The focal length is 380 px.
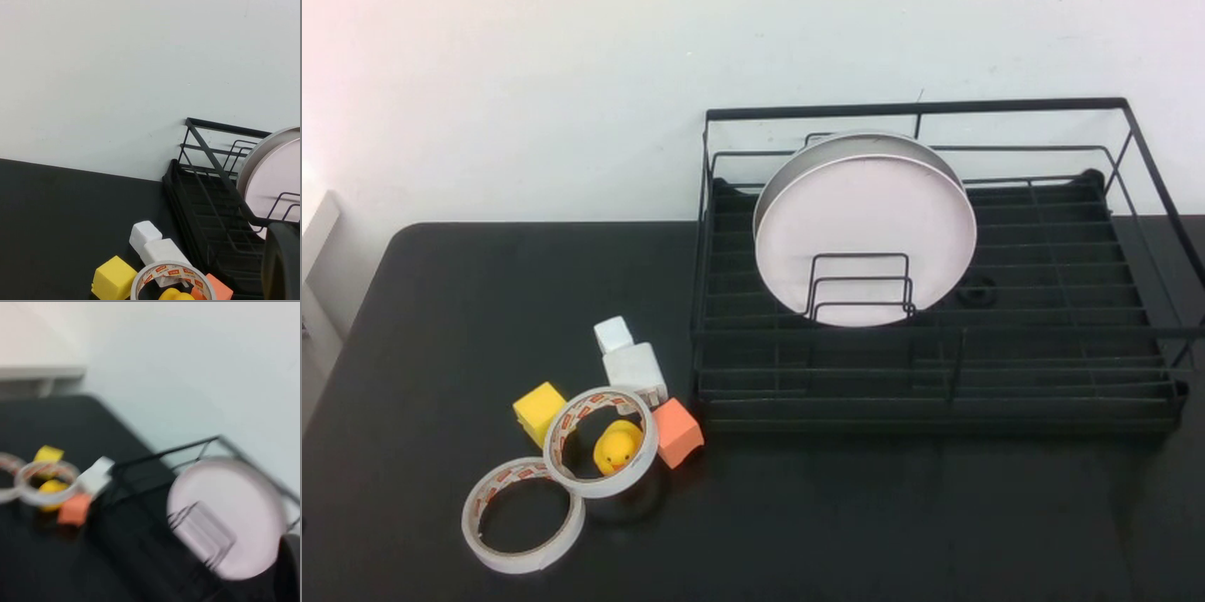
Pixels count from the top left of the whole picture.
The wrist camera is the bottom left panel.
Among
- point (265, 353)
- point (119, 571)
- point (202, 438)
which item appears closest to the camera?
point (119, 571)

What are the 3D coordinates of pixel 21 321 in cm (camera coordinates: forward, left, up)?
(104.1, 34.7, 35.2)

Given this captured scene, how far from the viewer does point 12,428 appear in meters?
0.72

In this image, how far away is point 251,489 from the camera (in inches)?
22.29

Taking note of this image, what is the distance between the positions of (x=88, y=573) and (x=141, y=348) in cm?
50.0

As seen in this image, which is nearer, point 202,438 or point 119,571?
point 119,571

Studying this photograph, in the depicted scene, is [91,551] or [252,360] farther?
[252,360]

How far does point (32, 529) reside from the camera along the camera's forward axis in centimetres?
56.1

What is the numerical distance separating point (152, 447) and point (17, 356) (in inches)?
15.09

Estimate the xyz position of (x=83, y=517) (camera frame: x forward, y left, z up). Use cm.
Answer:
(59.4, 10.4, -10.3)

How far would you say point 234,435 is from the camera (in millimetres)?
746

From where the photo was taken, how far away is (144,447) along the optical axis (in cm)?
82.5

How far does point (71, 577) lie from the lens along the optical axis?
520mm

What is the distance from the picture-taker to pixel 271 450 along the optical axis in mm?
703

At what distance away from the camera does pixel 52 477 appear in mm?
648

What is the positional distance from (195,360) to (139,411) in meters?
0.20

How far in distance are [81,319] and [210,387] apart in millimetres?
386
